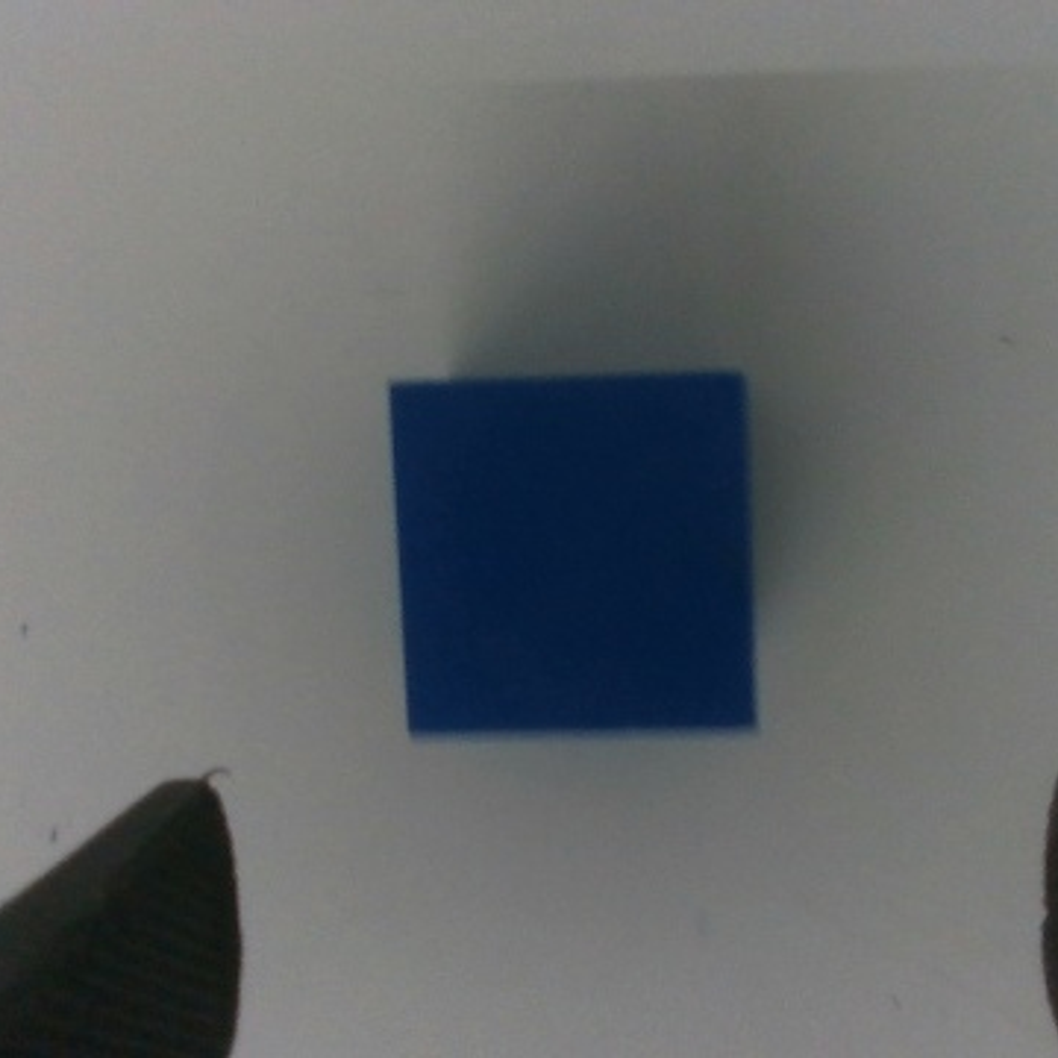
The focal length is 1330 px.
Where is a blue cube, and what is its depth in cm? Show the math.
Position in the image: (571, 553)
Endpoints: (568, 379), (580, 734)
Size in pixels = sqrt((580 - 568)**2 + (734 - 379)**2) = 355 px
Real size ~ 5.0 cm
Distance = focal length * real size / size in pixels = 1330 * 5.0 / 355 = 18.7 cm
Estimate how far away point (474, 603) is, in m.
0.190
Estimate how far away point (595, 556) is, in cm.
18.6
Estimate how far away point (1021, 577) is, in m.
0.234
